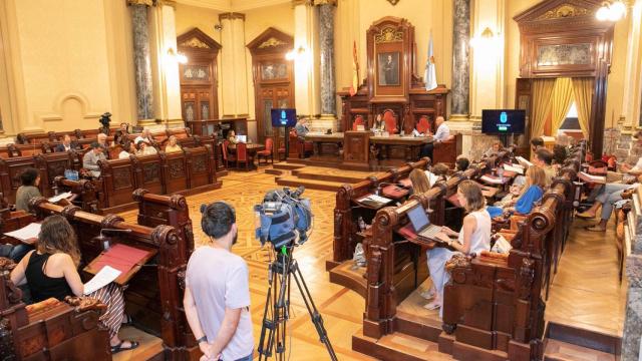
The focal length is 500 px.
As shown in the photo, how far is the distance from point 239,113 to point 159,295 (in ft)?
40.7

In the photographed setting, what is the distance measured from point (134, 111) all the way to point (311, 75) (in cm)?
497

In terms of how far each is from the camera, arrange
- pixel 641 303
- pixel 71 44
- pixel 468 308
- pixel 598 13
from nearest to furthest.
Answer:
pixel 641 303 < pixel 468 308 < pixel 598 13 < pixel 71 44

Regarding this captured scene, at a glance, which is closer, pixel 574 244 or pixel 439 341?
pixel 439 341

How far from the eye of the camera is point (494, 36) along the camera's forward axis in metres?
11.1

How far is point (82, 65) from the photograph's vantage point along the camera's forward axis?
12297 mm

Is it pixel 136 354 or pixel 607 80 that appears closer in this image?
pixel 136 354

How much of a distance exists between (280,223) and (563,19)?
33.4 ft

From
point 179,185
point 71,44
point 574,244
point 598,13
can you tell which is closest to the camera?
point 574,244

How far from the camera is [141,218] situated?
19.6 feet

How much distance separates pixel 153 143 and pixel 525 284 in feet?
29.3

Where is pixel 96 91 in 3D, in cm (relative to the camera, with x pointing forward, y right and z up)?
(1262, -570, 226)

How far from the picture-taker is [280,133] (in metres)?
15.1

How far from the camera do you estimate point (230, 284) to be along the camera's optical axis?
222cm

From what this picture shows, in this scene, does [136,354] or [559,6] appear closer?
[136,354]

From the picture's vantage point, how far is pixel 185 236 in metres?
4.85

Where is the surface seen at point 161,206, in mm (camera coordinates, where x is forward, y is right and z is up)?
(5707, -1839, -294)

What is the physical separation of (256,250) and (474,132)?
22.9ft

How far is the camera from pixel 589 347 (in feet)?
12.1

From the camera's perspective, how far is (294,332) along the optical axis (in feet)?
14.2

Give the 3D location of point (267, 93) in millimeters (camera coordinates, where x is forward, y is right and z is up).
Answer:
(15672, -1694, 2739)

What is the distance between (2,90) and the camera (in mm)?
10930

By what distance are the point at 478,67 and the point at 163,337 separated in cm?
975
